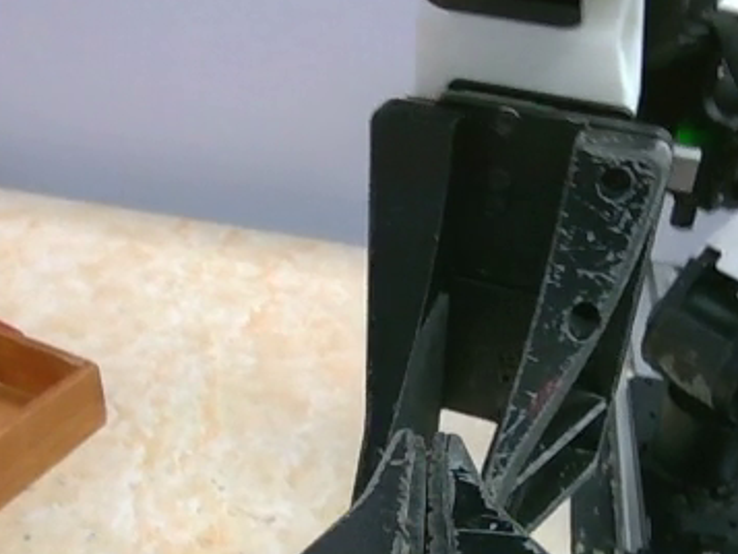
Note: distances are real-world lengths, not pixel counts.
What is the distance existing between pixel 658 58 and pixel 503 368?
11.1 cm

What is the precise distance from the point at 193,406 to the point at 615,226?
421 mm

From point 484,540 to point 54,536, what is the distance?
1.378 ft

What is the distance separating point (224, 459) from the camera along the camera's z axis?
511 mm

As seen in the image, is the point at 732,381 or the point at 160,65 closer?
the point at 732,381

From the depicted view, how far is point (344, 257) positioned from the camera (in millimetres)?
758

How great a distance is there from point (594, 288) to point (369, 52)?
580 millimetres

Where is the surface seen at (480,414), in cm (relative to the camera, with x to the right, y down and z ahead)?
(3.5, 4.3, 24.7)

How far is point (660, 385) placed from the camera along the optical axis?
586 millimetres

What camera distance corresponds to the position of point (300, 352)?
2.037 ft

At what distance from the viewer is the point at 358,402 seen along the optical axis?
0.572 m

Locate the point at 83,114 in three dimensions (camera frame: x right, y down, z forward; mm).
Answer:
(-279, -157, 829)

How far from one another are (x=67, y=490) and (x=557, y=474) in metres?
0.352

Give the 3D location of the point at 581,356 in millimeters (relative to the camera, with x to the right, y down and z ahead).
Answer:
(51, 19, 191)

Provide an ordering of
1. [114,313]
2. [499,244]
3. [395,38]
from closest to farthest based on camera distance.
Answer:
[499,244] → [114,313] → [395,38]

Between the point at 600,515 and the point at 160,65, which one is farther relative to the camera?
the point at 160,65

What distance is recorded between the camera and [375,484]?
0.114 meters

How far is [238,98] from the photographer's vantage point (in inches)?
30.77

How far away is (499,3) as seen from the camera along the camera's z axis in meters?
0.196

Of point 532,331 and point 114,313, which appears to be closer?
point 532,331

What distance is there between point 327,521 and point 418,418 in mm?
282

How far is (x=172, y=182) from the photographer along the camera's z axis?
839 mm

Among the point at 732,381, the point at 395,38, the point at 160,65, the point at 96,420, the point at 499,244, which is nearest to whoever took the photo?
the point at 499,244
